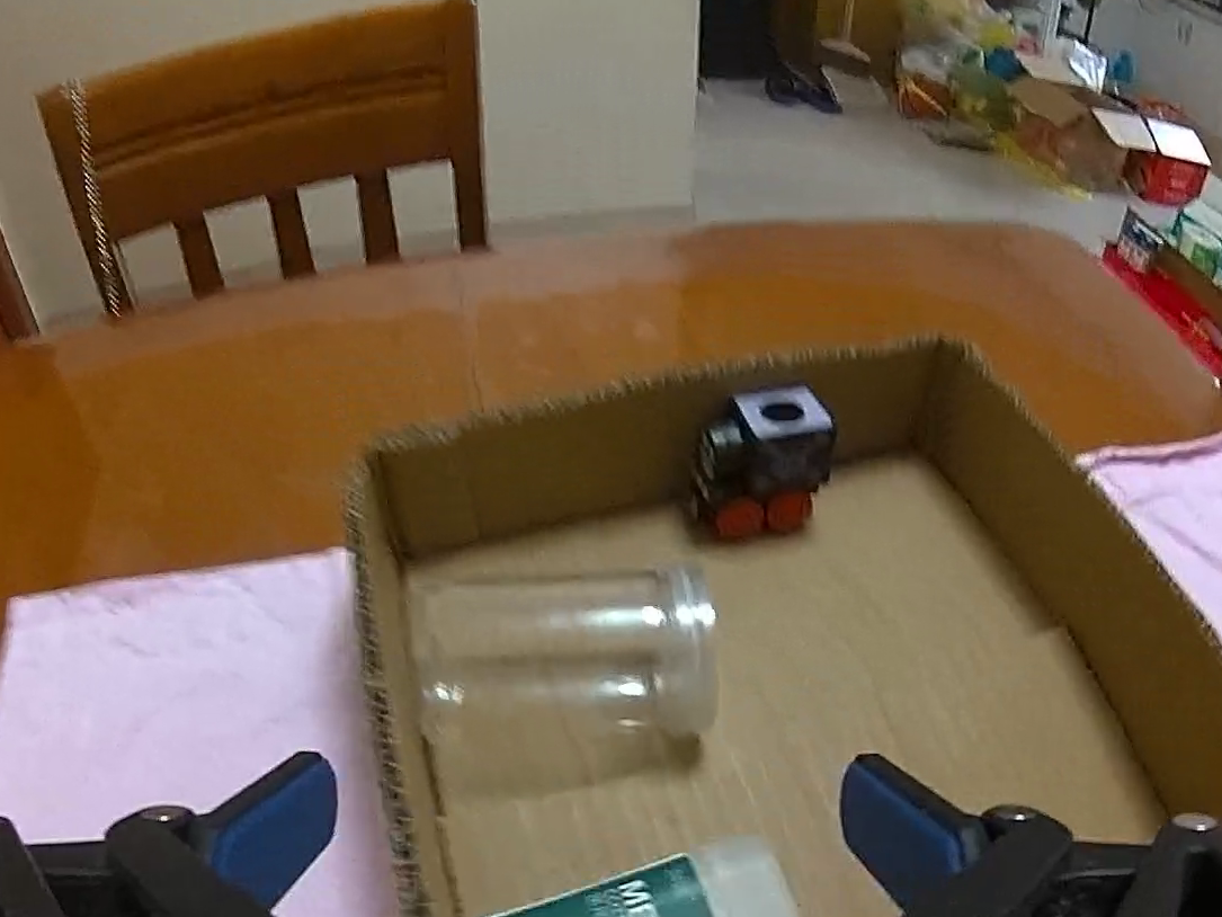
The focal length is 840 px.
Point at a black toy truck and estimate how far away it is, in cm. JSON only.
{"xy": [764, 468], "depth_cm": 30.7}
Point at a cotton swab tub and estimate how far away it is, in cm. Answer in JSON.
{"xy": [562, 652], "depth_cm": 25.0}
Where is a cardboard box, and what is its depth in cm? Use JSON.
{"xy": [1163, 597], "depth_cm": 23.4}
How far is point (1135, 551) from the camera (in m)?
0.244
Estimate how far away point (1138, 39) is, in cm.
309.4
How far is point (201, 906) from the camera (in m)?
0.073
